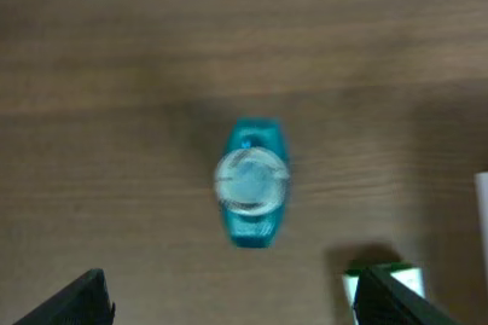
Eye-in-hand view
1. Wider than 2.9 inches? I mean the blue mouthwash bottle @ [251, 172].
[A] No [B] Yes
A
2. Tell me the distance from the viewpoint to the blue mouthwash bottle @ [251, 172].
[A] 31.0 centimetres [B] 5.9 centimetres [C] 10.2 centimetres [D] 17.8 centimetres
D
